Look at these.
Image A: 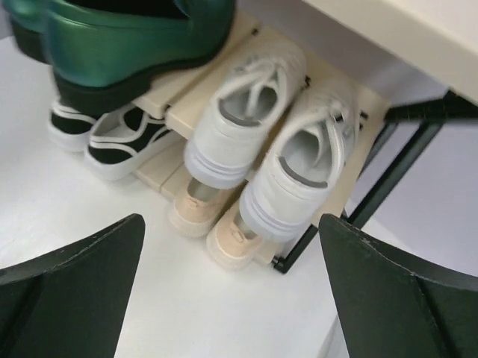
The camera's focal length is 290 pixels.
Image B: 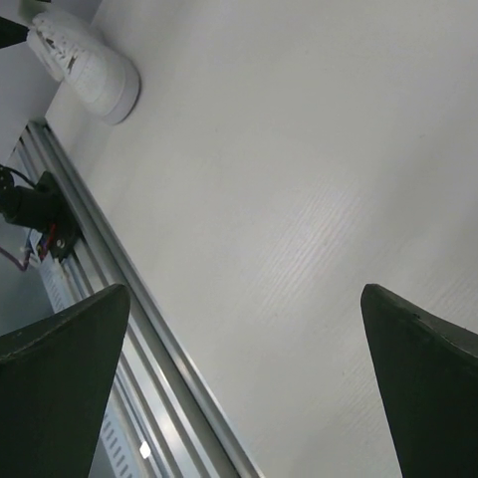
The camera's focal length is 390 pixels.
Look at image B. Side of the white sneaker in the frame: left.
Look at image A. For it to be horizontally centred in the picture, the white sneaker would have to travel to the left.
